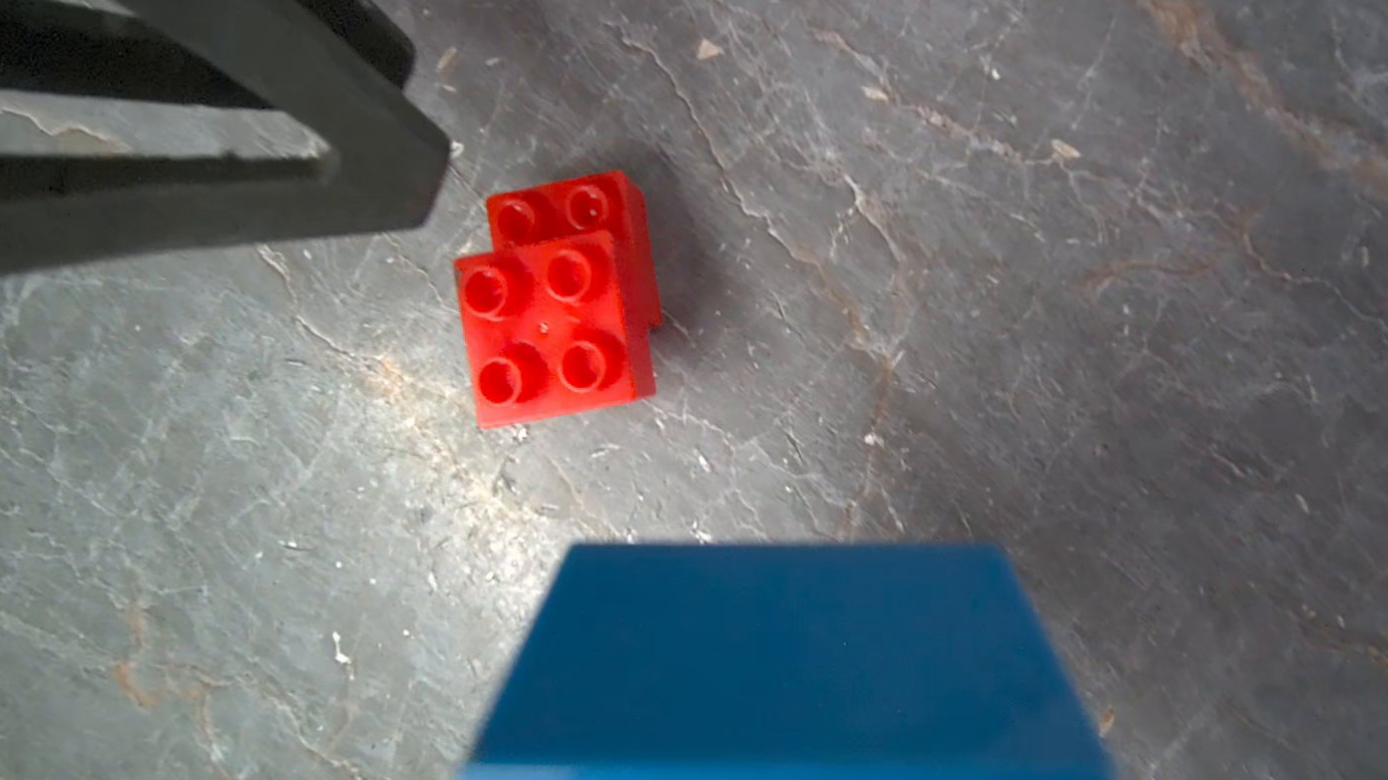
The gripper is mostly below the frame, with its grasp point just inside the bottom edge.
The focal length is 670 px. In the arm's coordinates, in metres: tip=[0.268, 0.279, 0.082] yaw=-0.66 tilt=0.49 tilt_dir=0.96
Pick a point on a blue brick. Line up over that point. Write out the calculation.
Blue brick: pixel (903, 776)
Where the gripper would land: (784, 609)
Offset right in the picture ≈ 0.012 m
Offset up in the picture ≈ 0.021 m, ignoring height (the point only appears below the landing spot because of the viewpoint)
Picture right, in the arm's axes = (cos(yaw), sin(yaw)) = (cos(-0.66), sin(-0.66)) = (0.790, -0.613)
Picture up, in the arm's axes = (-sin(yaw), cos(yaw)) = (0.613, 0.790)
Move = offset right × picture right + offset up × picture up = 0.012 × (0.790, -0.613) + 0.021 × (0.613, 0.790) = (0.022, 0.009) m
Target = tip + move = (0.268, 0.279) + (0.022, 0.009) = (0.290, 0.288) m
Length of the move = √(0.022² + 0.009²) = 0.024 m
Lined up already (within 0.02 m)? 0.024 ≥ 0.02, so no
